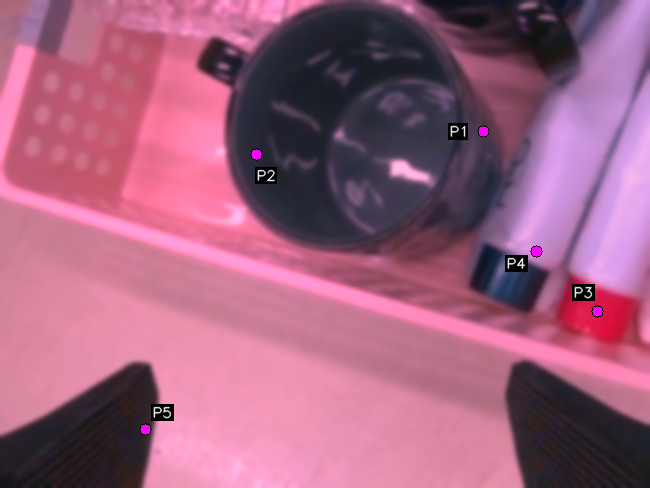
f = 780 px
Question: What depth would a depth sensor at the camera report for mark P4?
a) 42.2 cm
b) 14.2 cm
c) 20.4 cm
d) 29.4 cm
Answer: d) 29.4 cm

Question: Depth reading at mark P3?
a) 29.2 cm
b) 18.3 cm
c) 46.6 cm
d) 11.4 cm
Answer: a) 29.2 cm

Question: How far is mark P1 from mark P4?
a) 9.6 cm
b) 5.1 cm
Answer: b) 5.1 cm

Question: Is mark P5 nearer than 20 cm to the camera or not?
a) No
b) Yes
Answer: b) Yes

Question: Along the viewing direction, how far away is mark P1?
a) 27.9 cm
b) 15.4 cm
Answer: a) 27.9 cm

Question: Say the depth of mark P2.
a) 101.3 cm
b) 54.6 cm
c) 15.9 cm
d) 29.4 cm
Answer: d) 29.4 cm

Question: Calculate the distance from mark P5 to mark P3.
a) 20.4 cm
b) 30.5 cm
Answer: a) 20.4 cm

